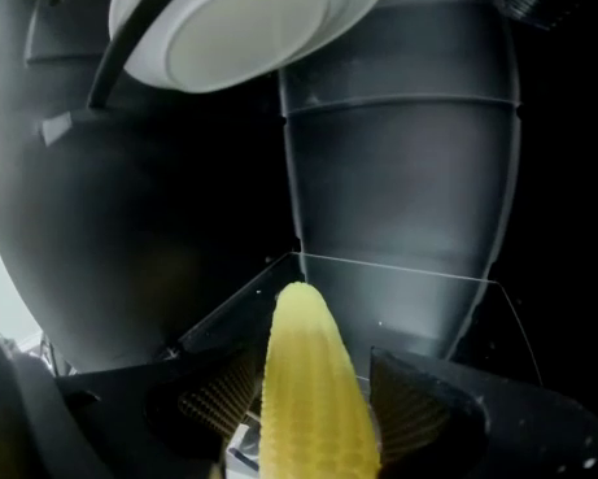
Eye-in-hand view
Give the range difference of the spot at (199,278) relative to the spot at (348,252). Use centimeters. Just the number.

-8.1

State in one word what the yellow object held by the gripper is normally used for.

Eating

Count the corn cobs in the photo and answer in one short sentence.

There is one corn cob.

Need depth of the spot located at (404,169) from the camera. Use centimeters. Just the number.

20.0

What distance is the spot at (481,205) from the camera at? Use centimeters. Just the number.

16.4

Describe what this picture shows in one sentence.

A dark gripper holds a yellow corn cob upright between its ridged fingers, with dark curved surfaces behind it and a round white object at the top.

